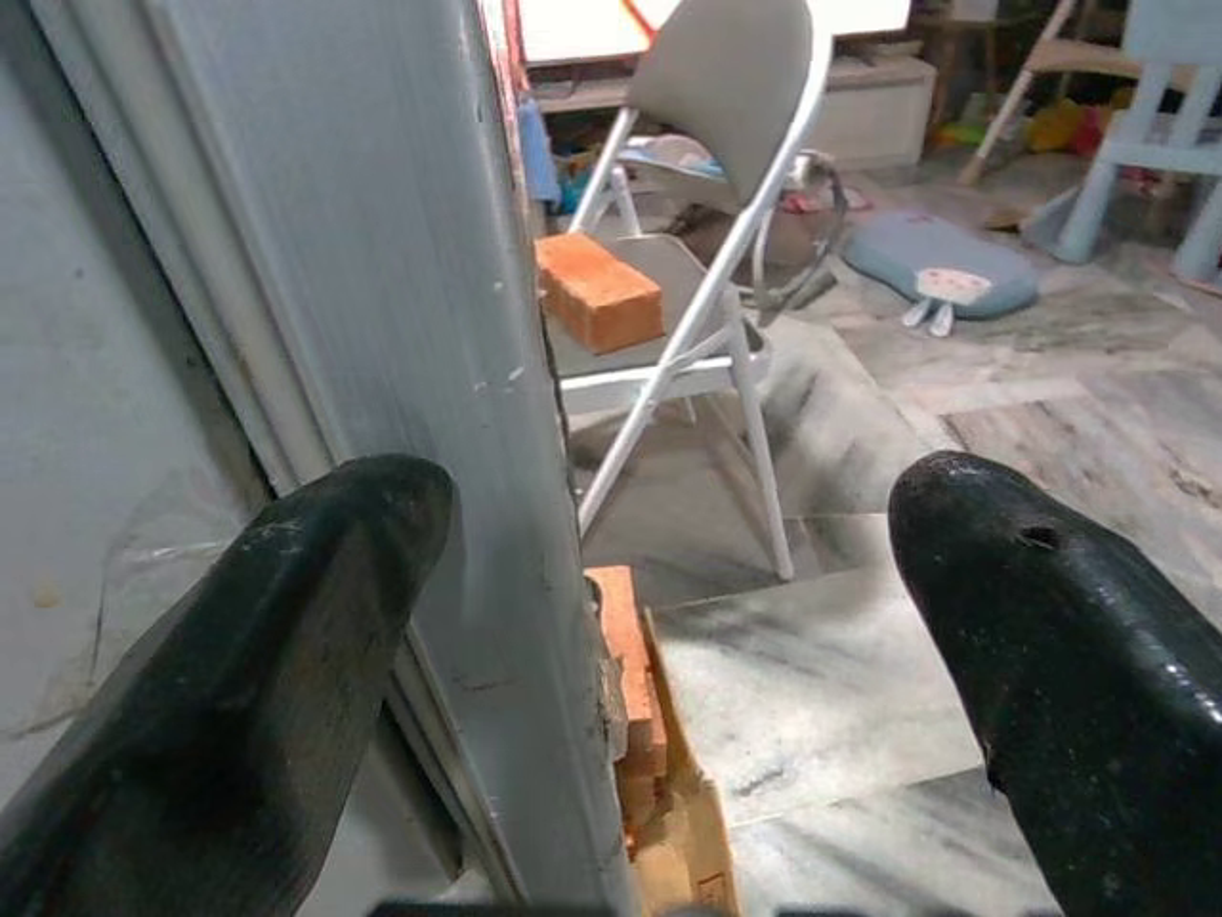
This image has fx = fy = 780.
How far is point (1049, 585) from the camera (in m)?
0.07
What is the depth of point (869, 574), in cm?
109.6
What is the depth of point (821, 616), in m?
1.05
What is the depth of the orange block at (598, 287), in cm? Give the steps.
Physical size ≈ 10.3 cm
Opposite edges: (569, 331), (618, 260)
Apparent size = √((618 - 569)² + (331 - 260)²) = 86 px
Depth = focal length × physical size / apparent size = 780 × 10.3 / 86 = 93.4 cm
